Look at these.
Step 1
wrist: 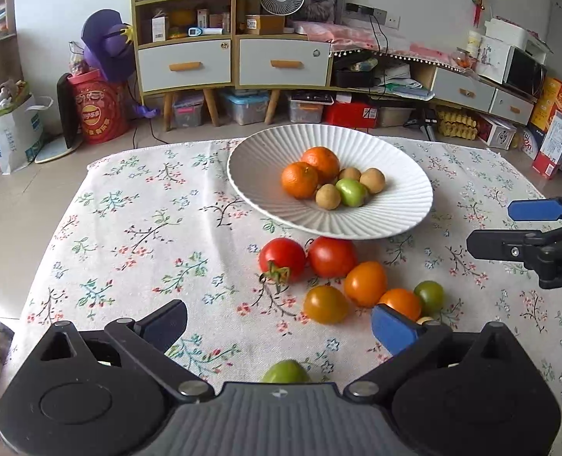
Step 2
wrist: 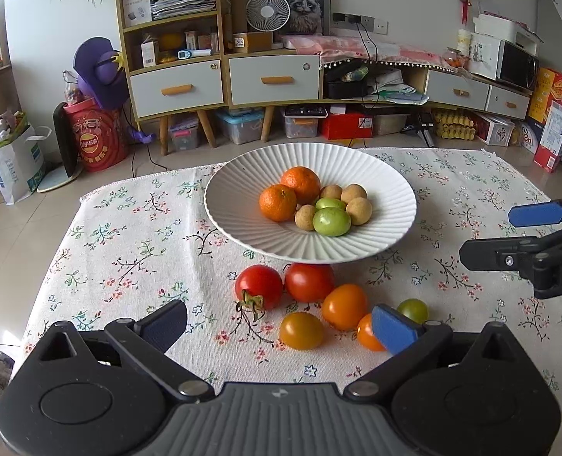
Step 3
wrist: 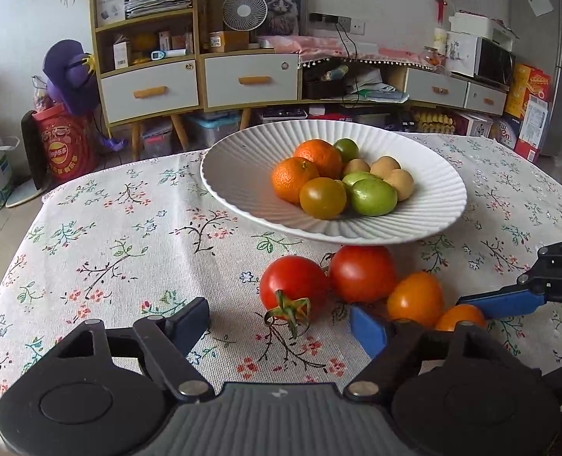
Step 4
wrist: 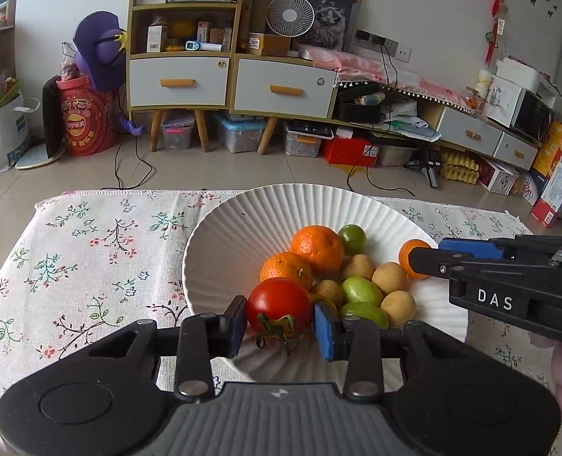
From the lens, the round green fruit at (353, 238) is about twenty-three centimetres away.
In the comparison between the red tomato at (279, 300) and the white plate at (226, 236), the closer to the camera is the red tomato.
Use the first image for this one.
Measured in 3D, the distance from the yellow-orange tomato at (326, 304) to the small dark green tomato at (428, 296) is eight centimetres.
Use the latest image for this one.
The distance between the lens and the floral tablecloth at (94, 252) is twenty-two centimetres.
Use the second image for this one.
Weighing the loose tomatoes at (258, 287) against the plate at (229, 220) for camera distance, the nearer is the loose tomatoes.
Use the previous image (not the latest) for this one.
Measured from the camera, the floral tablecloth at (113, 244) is twenty centimetres away.
